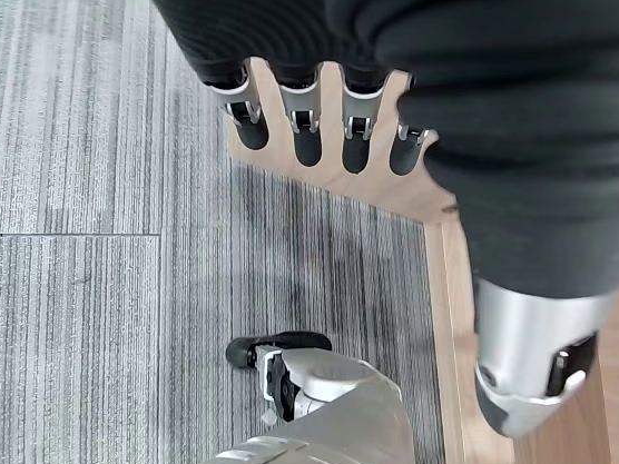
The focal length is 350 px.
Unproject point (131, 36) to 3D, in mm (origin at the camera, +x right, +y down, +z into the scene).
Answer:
(-318, -352, 673)

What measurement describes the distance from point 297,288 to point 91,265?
1.102 feet

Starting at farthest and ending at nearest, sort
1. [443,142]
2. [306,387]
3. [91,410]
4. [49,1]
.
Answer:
1. [49,1]
2. [91,410]
3. [306,387]
4. [443,142]

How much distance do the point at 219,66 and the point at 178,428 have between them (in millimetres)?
613

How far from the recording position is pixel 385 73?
12.7cm

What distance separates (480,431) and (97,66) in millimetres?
936

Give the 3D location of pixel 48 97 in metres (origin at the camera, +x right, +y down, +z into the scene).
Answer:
(-0.433, -0.223, 0.624)

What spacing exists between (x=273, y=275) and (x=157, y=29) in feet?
1.640

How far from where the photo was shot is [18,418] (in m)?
0.524

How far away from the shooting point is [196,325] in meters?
0.599

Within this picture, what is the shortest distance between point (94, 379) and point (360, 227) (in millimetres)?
513

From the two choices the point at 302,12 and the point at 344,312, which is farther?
the point at 344,312

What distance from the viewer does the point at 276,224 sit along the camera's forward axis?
2.162 feet

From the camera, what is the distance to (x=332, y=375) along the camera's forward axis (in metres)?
0.300

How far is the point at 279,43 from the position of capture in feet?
0.260

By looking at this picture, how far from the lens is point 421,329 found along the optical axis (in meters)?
0.680

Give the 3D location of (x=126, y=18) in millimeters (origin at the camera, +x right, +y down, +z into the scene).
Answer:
(-329, -385, 677)

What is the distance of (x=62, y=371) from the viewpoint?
0.548 meters

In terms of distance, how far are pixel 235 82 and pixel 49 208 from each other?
1.960 feet

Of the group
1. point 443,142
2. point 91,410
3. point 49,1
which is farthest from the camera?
point 49,1

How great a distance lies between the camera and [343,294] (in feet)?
2.166

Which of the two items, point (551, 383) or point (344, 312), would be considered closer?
point (551, 383)

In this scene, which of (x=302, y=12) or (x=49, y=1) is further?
(x=49, y=1)
